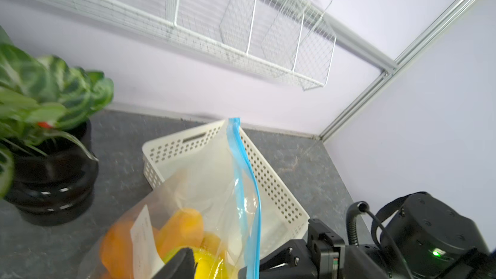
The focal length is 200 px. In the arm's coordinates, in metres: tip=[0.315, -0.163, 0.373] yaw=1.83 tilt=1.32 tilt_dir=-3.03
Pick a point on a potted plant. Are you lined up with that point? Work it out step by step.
Potted plant: at (52, 102)
Spot straight below the gripper: below the picture
Gap right in the picture ≈ -0.167 m
Gap up in the picture ≈ 0.121 m
Picture right, in the arm's axes = (cos(yaw), sin(yaw)) = (cos(1.83), sin(1.83)) = (-0.256, 0.967)
Picture up, in the arm's axes = (-sin(yaw), cos(yaw)) = (-0.967, -0.256)
Move = gap right · picture right + gap up · picture up = -0.167 · (-0.256, 0.967) + 0.121 · (-0.967, -0.256) = (-0.074, -0.192) m
Goal = tip + move = (0.315, -0.163) + (-0.074, -0.192) = (0.241, -0.355) m
Distance to move = √((-0.074)² + (-0.192)²) = 0.206 m
Lined up (within 0.02 m)? 0.206 ≥ 0.02, so no
